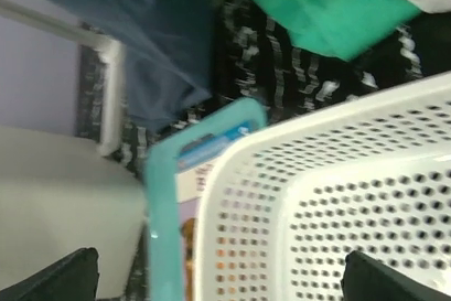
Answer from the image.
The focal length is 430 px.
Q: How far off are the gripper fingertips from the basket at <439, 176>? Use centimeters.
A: Measured from the fingertips, the basket at <439, 176> is 23.4 centimeters away.
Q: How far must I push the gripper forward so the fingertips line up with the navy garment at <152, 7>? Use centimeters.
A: Along the tool axis, the navy garment at <152, 7> sits beyond the tool tip by 28.1 centimeters.
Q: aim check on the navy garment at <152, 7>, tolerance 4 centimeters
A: No
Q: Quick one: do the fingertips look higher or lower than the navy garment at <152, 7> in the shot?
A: The fingertips are lower in the shot.
